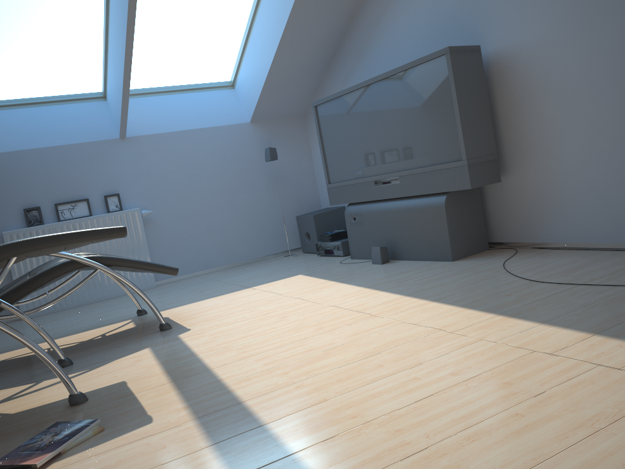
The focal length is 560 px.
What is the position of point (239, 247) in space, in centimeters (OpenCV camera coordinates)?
(-79, 14, 605)

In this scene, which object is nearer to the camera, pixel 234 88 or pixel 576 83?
pixel 576 83

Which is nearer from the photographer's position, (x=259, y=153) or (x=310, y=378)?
(x=310, y=378)

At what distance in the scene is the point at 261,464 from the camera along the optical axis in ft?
5.01

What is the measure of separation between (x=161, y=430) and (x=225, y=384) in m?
0.39

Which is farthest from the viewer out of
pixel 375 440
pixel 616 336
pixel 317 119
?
pixel 317 119

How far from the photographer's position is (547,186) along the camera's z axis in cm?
374

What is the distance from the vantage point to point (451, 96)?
3.78 m

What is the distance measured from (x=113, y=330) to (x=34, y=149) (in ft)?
7.61

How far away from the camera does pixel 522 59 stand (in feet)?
12.2

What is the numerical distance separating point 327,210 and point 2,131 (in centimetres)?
316

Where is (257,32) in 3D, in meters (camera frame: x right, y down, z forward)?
(-0.54, -1.98, 5.50)

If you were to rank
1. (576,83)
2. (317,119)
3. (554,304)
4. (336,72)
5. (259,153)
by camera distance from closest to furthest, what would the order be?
(554,304) → (576,83) → (317,119) → (336,72) → (259,153)

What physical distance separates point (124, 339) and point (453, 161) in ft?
8.03

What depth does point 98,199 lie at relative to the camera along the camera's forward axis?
5.39 m

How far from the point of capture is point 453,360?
2.05m

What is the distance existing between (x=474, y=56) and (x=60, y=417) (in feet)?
10.7

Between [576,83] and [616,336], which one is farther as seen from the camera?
[576,83]

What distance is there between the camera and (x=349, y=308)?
3146 millimetres

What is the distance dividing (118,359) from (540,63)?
3097mm

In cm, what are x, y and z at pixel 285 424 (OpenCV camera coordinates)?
(-8, 59, 176)

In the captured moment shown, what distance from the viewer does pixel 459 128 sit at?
12.3 ft

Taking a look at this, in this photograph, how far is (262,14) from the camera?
533 cm
